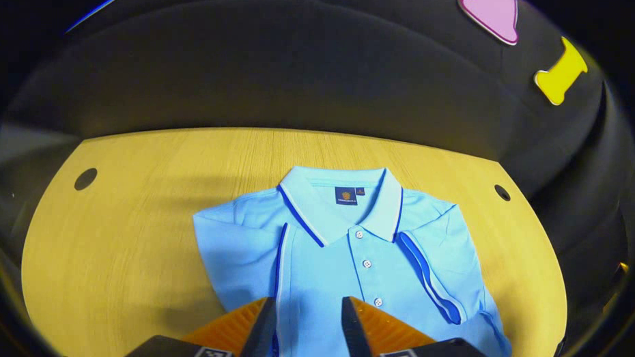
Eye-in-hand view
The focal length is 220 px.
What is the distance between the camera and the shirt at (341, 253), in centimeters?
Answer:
Approx. 22.2 centimeters
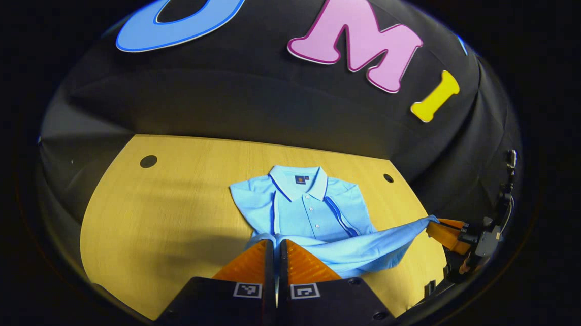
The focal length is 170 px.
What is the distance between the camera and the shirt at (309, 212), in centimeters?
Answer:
Approx. 36.5 centimeters
